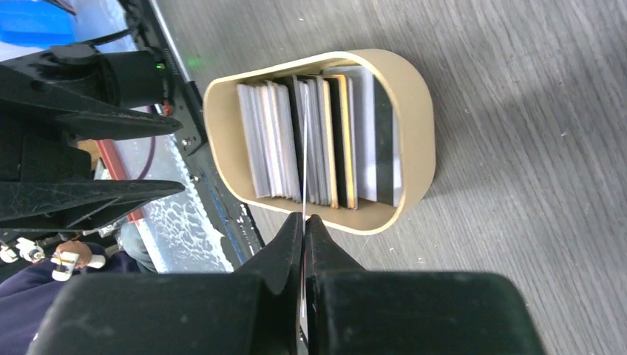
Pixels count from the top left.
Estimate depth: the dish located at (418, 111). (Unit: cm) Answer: around 15.6 centimetres
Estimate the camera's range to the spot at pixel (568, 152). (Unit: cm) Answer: around 14.0 centimetres
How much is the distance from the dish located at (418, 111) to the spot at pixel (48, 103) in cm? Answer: around 20.9 centimetres
